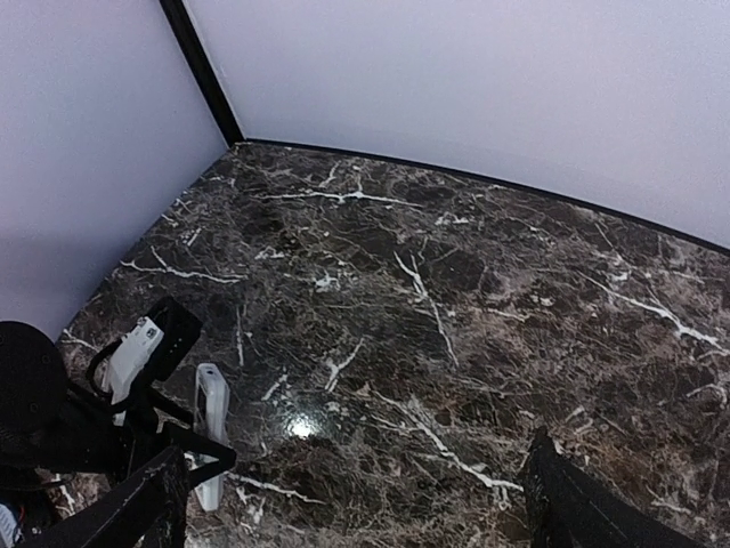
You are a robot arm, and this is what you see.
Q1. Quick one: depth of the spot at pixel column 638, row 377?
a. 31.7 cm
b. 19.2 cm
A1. a. 31.7 cm

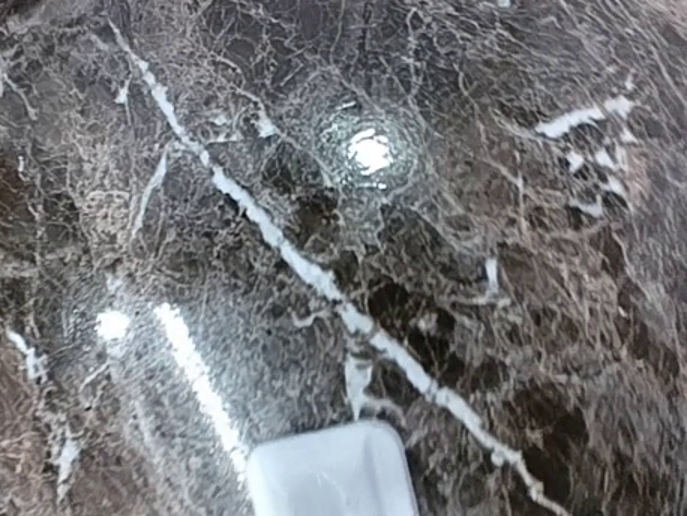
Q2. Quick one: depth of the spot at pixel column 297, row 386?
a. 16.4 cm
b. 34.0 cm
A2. a. 16.4 cm

